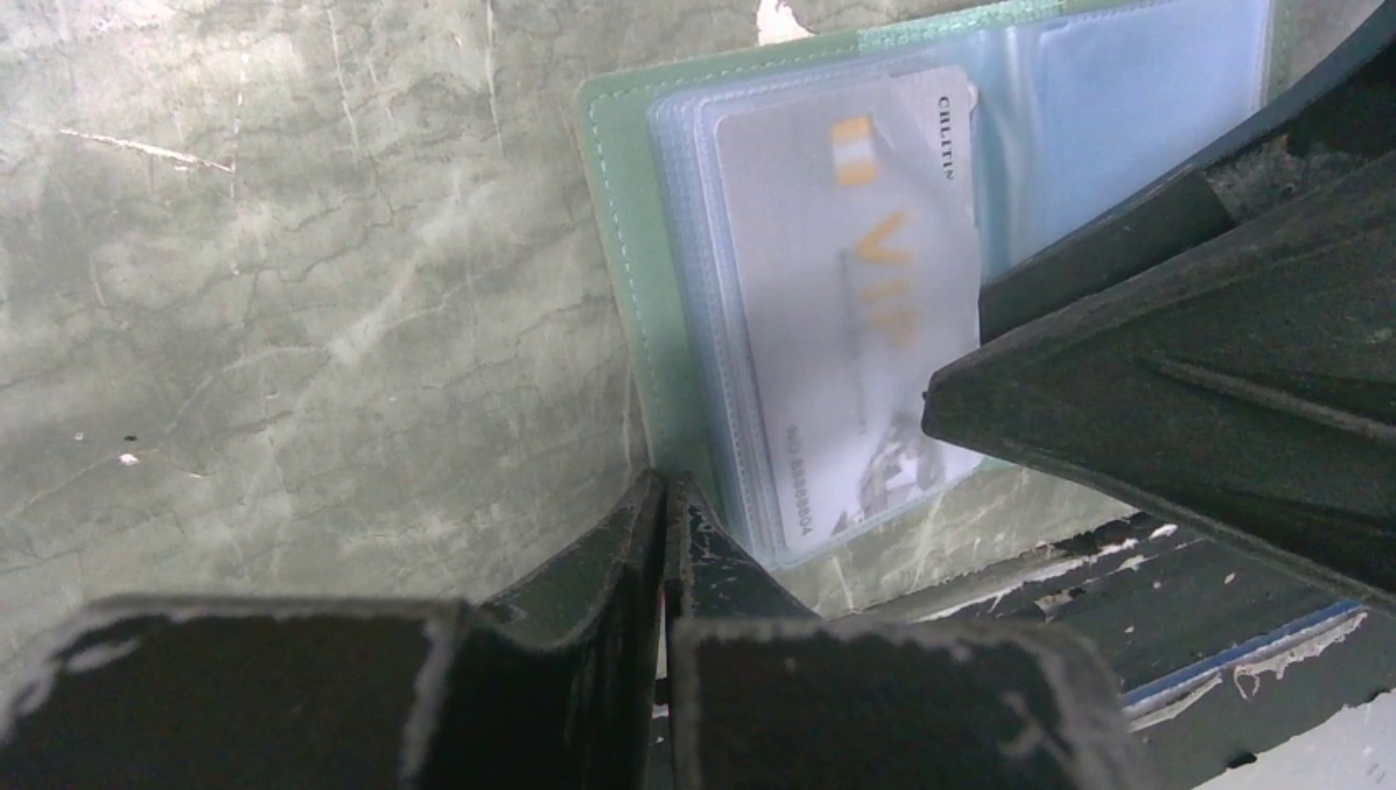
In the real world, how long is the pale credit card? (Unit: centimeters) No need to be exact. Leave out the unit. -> 8
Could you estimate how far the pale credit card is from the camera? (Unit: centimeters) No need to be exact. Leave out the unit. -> 12
